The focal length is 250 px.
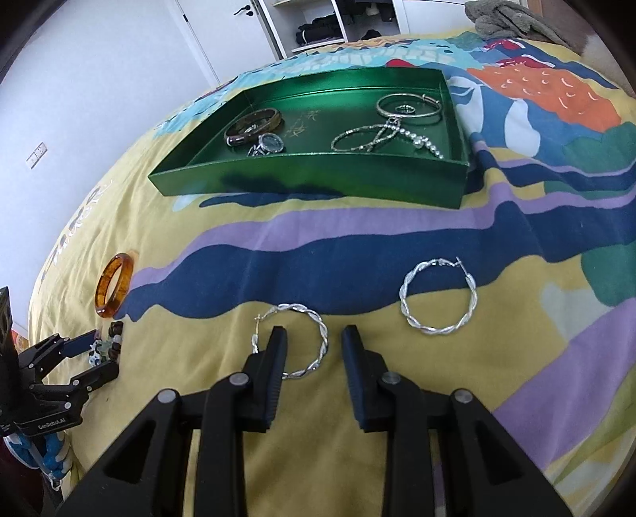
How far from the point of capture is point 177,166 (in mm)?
249

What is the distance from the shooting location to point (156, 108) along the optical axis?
139.1 cm

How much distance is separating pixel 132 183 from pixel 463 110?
1.674 feet

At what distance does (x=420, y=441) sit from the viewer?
1.91 inches

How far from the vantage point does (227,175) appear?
177 millimetres

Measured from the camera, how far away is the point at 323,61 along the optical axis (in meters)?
0.396

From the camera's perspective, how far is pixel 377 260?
0.404 feet

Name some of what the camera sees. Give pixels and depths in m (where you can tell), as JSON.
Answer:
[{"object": "watch", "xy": [270, 144], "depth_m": 0.198}, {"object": "twisted silver hoop earring", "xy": [294, 344]}, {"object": "green tray", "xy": [318, 175], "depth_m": 0.148}, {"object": "dark bangle", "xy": [254, 123]}]

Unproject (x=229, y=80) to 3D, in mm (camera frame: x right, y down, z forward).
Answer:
(-356, -786, 751)

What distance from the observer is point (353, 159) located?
0.127 m

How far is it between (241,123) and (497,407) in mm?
356

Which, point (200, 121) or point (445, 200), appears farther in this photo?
point (200, 121)

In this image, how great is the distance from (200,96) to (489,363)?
1180 millimetres

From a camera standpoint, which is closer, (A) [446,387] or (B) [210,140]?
(A) [446,387]

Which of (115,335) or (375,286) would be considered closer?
(375,286)

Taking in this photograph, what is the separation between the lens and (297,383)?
10.4cm

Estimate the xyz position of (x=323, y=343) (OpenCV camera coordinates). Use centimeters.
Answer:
(0.4, 3.5, 11.2)

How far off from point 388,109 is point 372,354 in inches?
9.14
